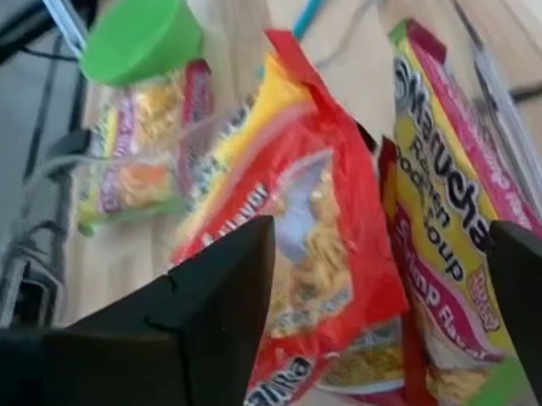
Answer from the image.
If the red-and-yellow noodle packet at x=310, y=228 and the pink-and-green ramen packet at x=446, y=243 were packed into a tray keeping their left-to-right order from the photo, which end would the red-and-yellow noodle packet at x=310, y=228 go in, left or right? left
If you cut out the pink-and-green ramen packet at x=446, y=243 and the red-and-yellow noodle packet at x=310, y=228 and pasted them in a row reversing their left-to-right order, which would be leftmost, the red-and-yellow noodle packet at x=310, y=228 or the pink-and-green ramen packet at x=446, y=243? the pink-and-green ramen packet
